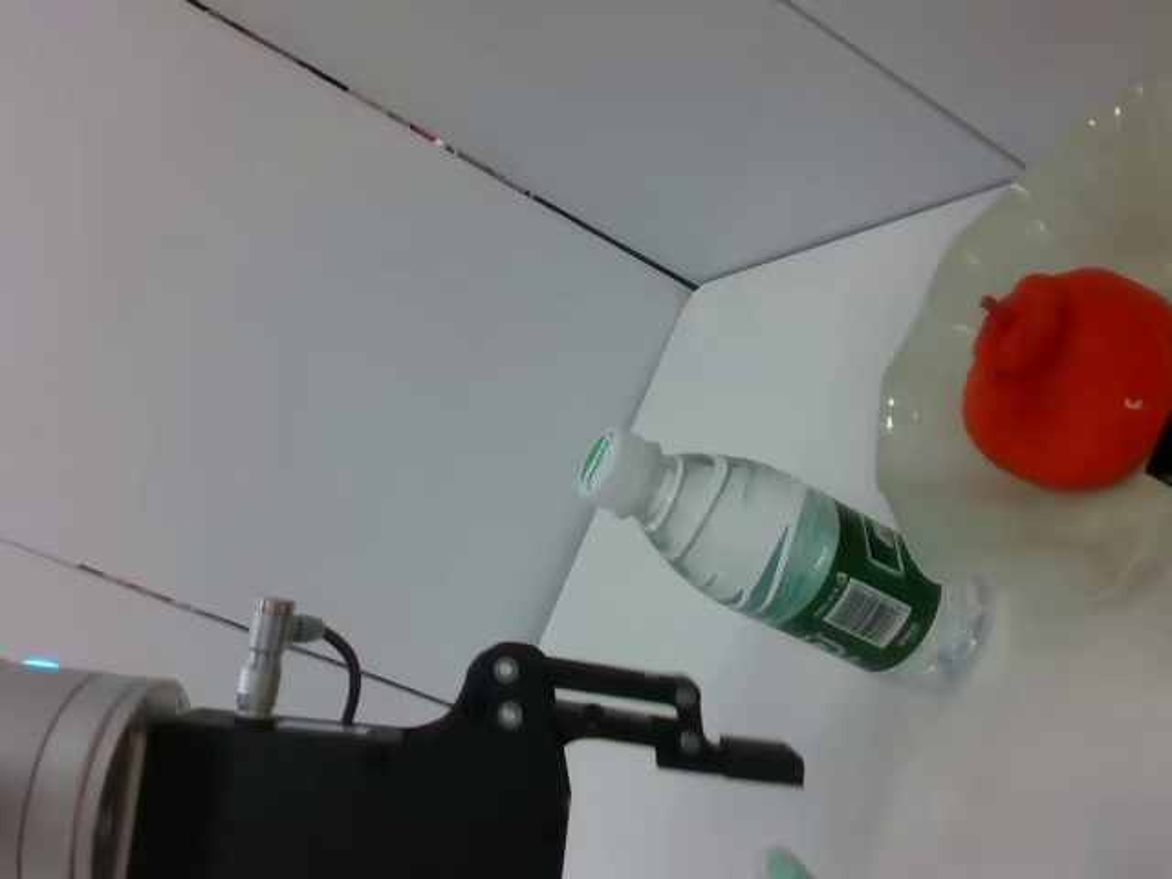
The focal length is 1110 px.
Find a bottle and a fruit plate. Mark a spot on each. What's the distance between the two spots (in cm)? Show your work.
Bottle: at (766, 544), depth ≈ 43.2 cm
Fruit plate: at (1092, 206), depth ≈ 47.4 cm
Difference across the image ≈ 20.1 cm
Depth difference = 47.4 - 43.2 = 4.2 cm
Total distance = sqrt(difference across the image^2 + depth difference^2) = sqrt(20.1^2 + 4.2^2) = 20.5 cm
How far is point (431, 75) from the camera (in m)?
0.775
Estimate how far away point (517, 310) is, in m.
0.908
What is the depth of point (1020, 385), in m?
0.425
